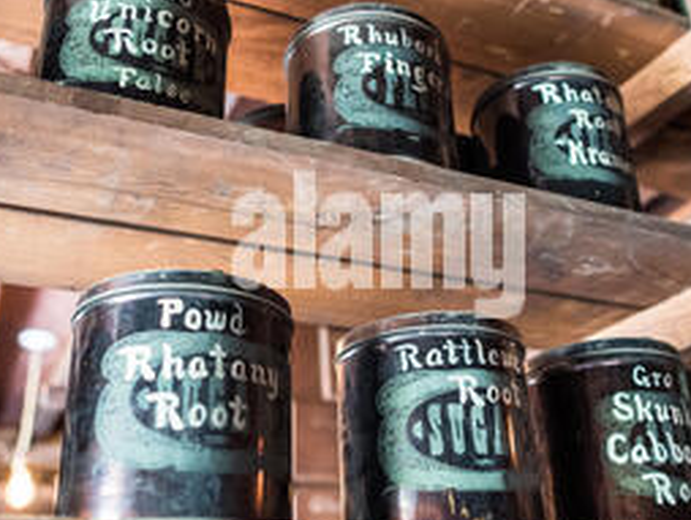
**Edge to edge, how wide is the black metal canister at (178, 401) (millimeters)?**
180 mm

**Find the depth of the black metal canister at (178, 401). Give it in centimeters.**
84.7 cm

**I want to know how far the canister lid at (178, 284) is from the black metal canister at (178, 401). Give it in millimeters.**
93 mm

